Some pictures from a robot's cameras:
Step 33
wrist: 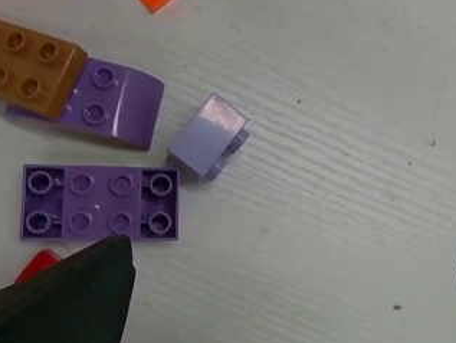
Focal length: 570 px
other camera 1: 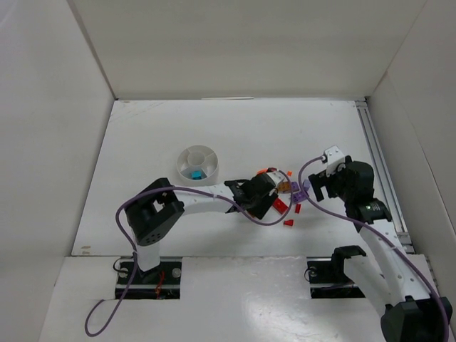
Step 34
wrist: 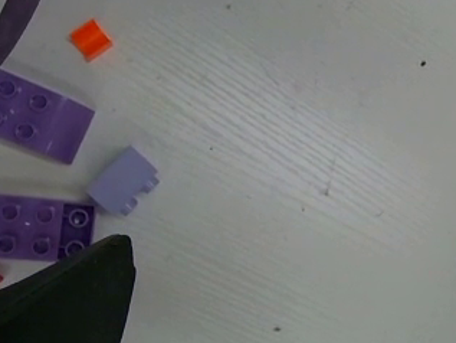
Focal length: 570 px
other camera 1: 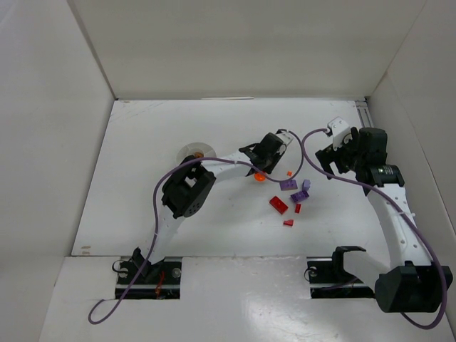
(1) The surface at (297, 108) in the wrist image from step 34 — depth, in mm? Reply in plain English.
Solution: Judging by eye, the surface at (297, 108) in the wrist image from step 34 is 341 mm from the camera.
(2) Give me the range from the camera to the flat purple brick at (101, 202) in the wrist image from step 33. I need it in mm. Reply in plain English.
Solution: The depth of the flat purple brick at (101, 202) in the wrist image from step 33 is 248 mm.
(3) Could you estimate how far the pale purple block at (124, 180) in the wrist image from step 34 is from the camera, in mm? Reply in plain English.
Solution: The camera sees the pale purple block at (124, 180) in the wrist image from step 34 at a depth of 296 mm.
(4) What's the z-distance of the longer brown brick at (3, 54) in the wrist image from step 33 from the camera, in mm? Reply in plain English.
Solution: The longer brown brick at (3, 54) in the wrist image from step 33 lies at roughly 249 mm from the camera.
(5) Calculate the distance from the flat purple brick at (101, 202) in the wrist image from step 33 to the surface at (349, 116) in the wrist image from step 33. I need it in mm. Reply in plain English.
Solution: The direct distance between the flat purple brick at (101, 202) in the wrist image from step 33 and the surface at (349, 116) in the wrist image from step 33 works out to 126 mm.
